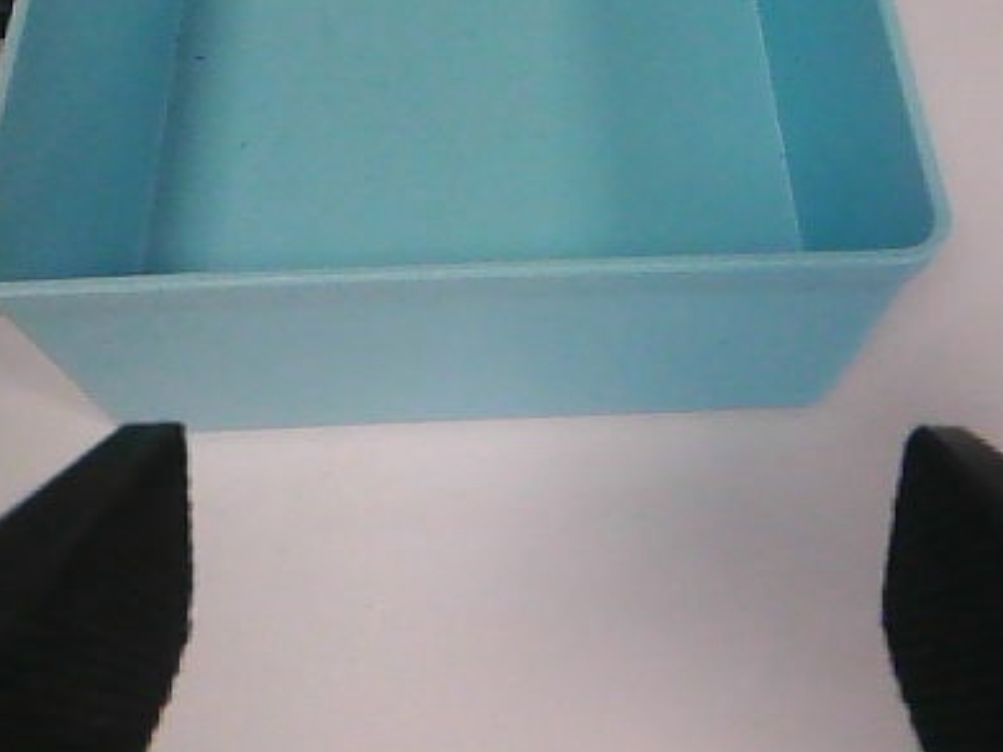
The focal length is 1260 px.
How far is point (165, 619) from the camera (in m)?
0.108
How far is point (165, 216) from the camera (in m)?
0.425
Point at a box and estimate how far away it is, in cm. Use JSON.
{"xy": [455, 75], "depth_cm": 46.0}
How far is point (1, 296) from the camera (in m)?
0.295
